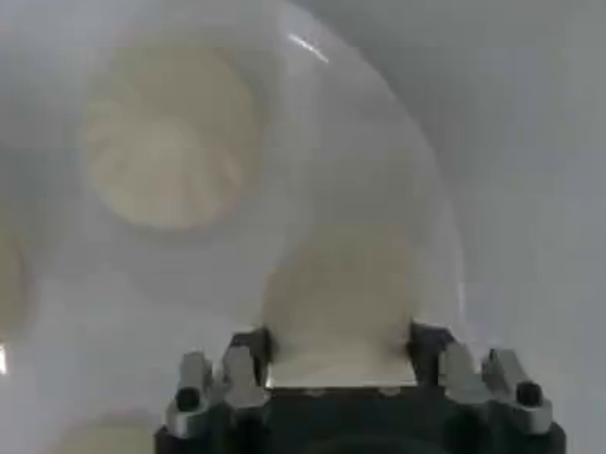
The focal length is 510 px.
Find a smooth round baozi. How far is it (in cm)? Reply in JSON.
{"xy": [171, 124], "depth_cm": 21.9}
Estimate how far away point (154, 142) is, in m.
0.218
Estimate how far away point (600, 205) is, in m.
0.300
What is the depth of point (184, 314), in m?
0.233
